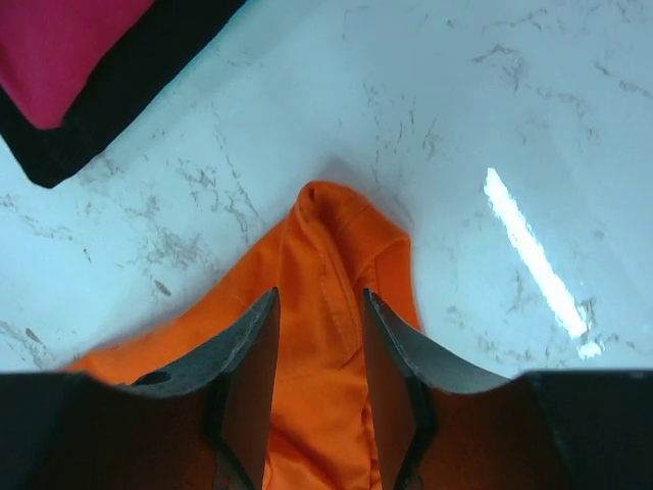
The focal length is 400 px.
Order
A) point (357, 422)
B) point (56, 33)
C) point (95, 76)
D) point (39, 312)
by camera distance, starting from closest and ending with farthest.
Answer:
point (56, 33), point (95, 76), point (357, 422), point (39, 312)

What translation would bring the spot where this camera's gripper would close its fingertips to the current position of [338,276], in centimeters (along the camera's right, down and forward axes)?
(0.8, -0.7, 2.8)

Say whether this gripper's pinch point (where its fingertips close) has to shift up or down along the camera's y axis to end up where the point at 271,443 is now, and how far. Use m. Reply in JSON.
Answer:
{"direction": "down", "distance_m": 0.088}

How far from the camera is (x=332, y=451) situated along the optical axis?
207mm

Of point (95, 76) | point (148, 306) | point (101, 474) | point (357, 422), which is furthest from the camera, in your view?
point (148, 306)

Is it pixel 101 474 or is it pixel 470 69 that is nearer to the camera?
pixel 101 474

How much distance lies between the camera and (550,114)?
0.502ft

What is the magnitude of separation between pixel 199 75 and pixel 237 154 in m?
0.041

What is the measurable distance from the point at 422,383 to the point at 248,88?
0.160 metres

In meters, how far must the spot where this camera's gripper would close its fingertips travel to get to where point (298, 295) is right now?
0.039

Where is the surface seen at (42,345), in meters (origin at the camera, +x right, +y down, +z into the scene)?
(-0.201, 0.071, 0.281)

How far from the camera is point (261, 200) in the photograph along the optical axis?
0.199m

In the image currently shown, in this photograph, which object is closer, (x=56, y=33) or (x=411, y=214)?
(x=56, y=33)

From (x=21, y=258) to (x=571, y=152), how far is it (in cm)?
31.9

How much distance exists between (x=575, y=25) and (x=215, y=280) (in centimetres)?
19.6

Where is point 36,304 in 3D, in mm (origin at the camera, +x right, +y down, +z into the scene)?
(-197, 40, 270)

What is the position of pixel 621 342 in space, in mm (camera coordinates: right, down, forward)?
(127, 41, 169)

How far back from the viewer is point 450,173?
0.169 meters

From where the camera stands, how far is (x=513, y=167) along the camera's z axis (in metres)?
0.162

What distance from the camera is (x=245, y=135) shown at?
0.191m

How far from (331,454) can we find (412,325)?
84 mm

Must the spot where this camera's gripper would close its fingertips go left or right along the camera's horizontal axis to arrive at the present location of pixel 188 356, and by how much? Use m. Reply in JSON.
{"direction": "left", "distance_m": 0.028}

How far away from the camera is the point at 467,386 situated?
0.066m

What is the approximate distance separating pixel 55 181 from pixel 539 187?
23.2 centimetres

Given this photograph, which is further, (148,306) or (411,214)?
(148,306)

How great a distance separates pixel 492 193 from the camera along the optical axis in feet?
0.547

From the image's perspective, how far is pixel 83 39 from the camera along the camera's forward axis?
0.462 feet
